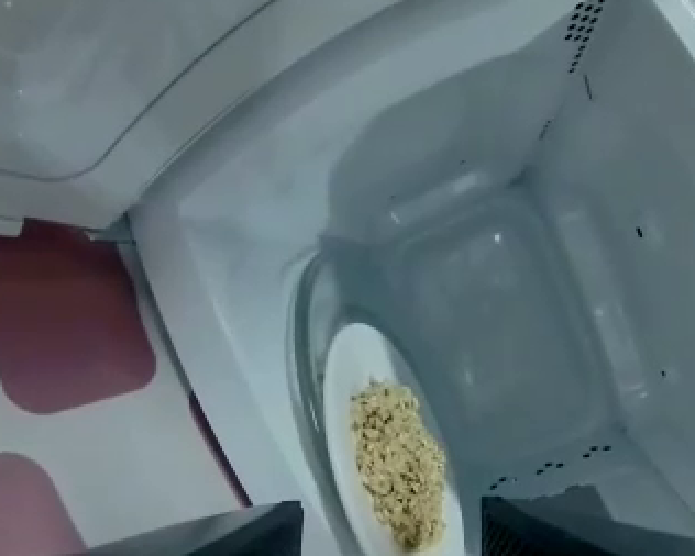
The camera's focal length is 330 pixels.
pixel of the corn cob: Not in frame.
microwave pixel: column 656, row 258
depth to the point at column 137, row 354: 5.0 in.
